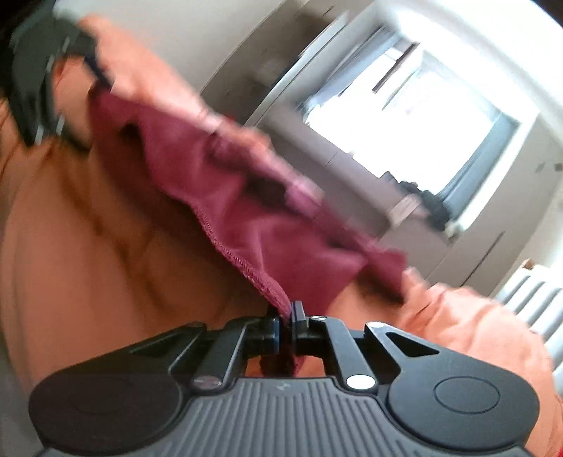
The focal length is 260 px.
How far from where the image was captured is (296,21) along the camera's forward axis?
189.3cm

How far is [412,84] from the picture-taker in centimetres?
219.8

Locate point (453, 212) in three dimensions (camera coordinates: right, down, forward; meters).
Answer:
(1.530, -0.315, 2.020)

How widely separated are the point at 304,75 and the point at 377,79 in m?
0.907

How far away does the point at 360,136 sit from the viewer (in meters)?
2.443

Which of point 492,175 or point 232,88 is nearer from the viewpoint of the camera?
point 492,175

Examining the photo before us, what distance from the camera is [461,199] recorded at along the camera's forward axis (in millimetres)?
1982

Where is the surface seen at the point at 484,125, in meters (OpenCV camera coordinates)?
(2.087, -1.274, 1.934)

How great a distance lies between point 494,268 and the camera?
1564 mm

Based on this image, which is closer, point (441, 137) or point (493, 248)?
point (493, 248)

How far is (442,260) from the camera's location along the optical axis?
1709 mm

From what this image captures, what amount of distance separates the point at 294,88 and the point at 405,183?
1.260 metres

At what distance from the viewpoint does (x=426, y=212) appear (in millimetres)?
1690

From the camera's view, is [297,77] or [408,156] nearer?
[297,77]

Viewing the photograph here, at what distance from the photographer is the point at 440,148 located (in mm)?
2331

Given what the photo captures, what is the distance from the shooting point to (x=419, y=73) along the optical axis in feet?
6.838

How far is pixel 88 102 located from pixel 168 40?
1796 millimetres

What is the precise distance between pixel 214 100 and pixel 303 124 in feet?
2.996

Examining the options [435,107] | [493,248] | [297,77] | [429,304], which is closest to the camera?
[429,304]

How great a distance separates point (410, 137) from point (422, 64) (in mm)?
886

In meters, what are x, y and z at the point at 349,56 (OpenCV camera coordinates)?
(0.672, -2.001, 2.159)

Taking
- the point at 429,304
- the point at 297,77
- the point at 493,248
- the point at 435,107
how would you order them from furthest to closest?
1. the point at 435,107
2. the point at 297,77
3. the point at 493,248
4. the point at 429,304

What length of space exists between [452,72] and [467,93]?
0.278 meters
